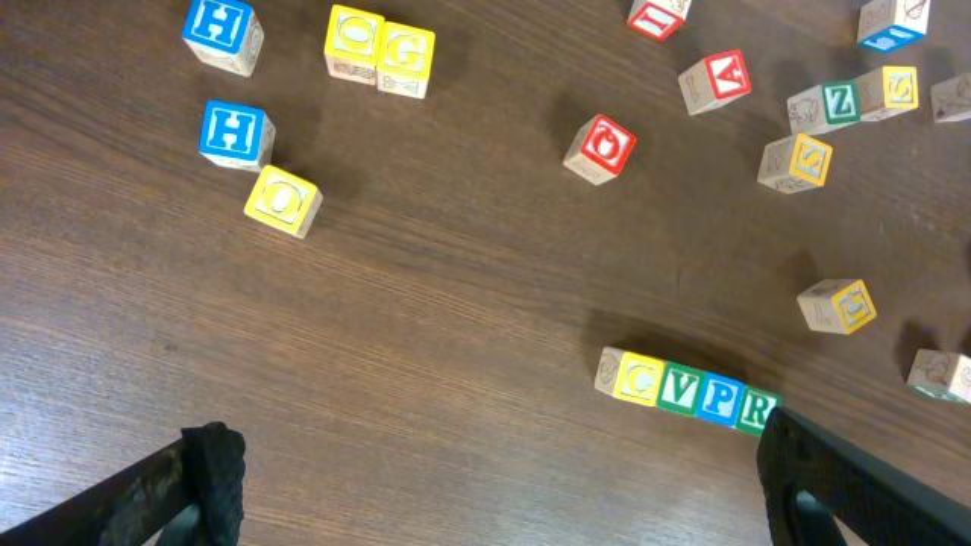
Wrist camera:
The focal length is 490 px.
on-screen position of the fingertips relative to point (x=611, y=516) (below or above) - Above.
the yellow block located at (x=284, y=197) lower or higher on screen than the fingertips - Higher.
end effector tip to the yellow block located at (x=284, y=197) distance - 22.3 cm.
